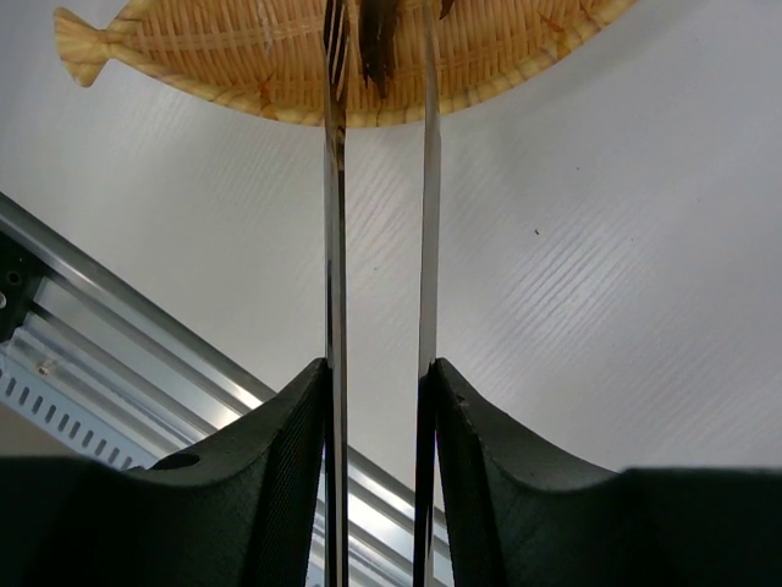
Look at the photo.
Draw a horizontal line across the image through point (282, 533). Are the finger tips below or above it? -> In the image, the finger tips are above point (282, 533).
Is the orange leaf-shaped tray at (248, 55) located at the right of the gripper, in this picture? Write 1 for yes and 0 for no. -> 0
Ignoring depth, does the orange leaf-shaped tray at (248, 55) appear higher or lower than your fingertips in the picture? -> In the picture, the orange leaf-shaped tray at (248, 55) appears higher than the fingertips.
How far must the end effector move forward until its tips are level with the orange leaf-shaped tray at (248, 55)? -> Roughly 6.1in ahead of the tips.
